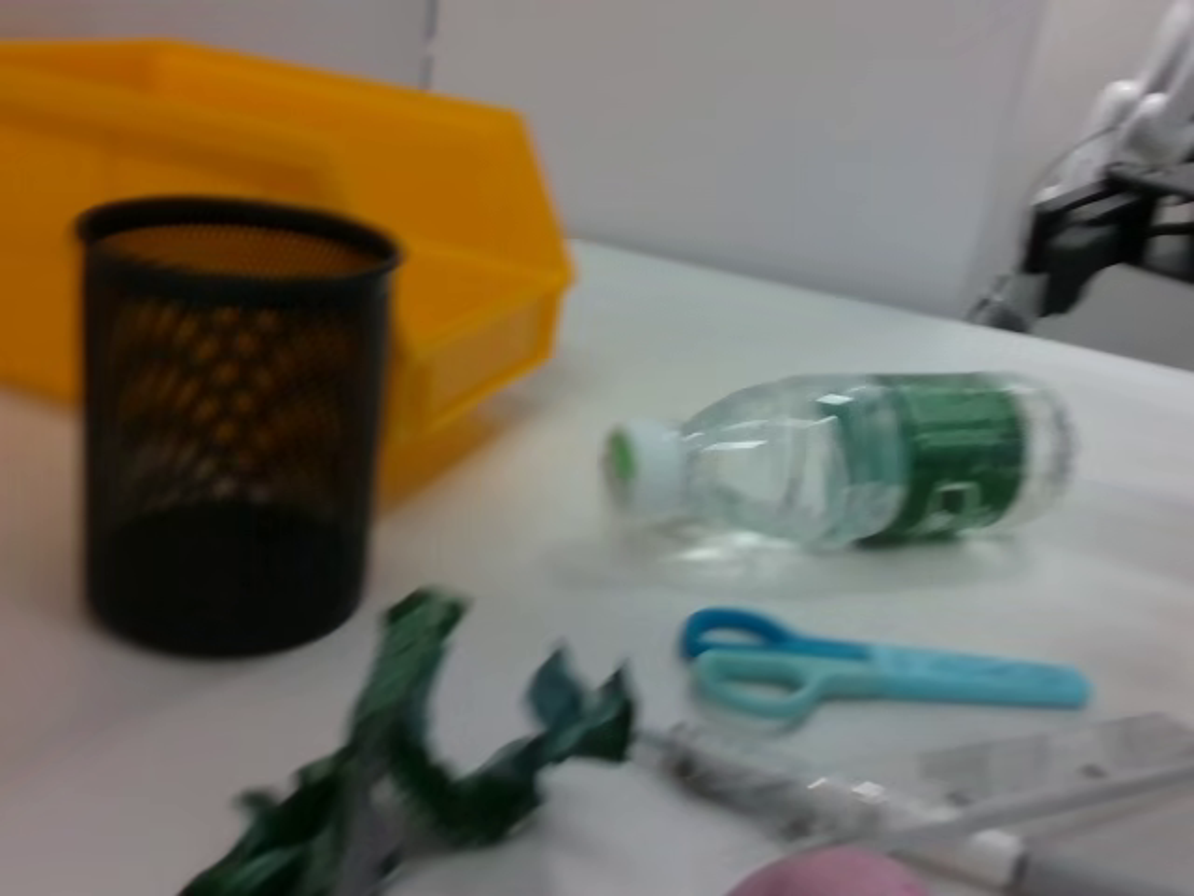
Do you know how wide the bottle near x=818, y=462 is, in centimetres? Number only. 5.8
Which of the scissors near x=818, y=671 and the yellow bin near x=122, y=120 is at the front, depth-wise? scissors
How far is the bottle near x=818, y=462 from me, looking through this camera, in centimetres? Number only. 37.4
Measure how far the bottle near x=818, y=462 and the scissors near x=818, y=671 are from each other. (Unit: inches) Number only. 3.2
